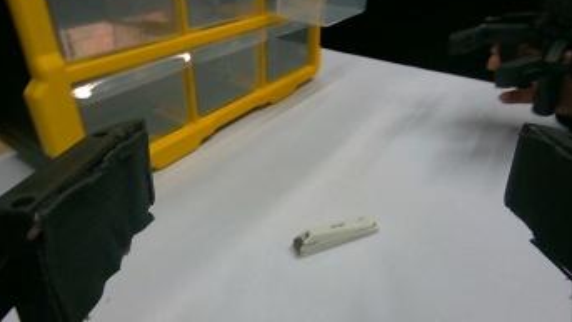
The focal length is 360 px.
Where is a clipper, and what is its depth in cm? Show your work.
Location: (336, 236)
Endpoints: (292, 248), (375, 220)
Size in the image = sqrt((375 - 292)^2 + (248 - 220)^2) = 88 px
Real size: about 7.0 cm
Depth = focal length * real size / size in the image = 360 * 7.0 / 88 = 28.6 cm
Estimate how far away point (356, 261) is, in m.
0.269
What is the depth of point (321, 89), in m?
0.554
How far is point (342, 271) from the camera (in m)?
0.260
